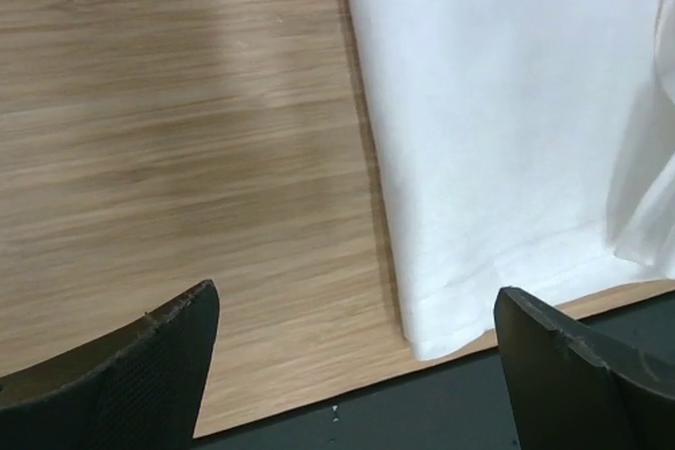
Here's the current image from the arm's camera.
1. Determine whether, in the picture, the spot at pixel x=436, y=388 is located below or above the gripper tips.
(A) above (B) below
B
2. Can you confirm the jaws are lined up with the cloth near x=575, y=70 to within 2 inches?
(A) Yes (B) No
B
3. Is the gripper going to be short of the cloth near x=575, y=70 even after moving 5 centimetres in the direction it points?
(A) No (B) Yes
B
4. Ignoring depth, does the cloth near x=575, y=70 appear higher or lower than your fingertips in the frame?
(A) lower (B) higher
B
